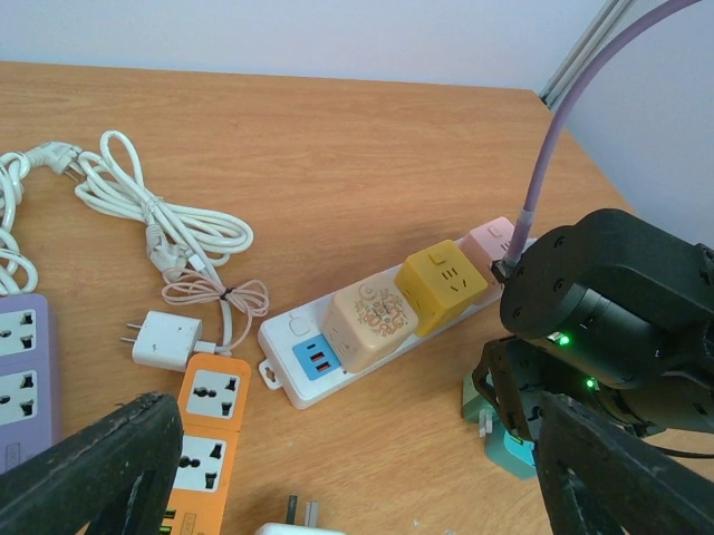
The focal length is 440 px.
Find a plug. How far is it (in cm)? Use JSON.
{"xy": [167, 340], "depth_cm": 34.4}
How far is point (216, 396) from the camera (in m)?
0.33
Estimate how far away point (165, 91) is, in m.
0.55
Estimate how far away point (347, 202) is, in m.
0.53
